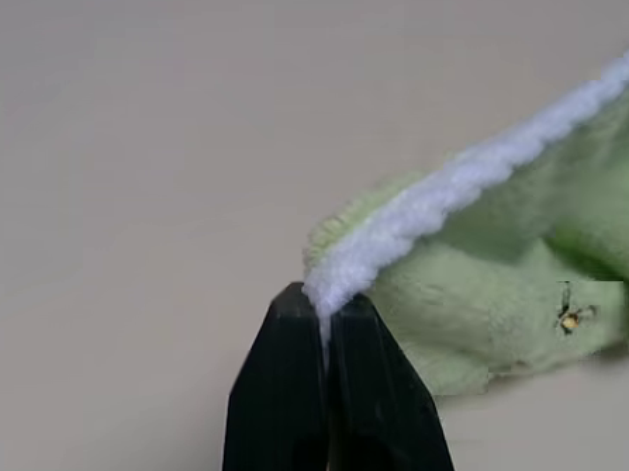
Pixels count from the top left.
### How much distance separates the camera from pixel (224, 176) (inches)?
around 13.6 in

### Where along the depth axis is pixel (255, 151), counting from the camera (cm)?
around 36.1 cm

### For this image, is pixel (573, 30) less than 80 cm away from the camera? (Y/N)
Y

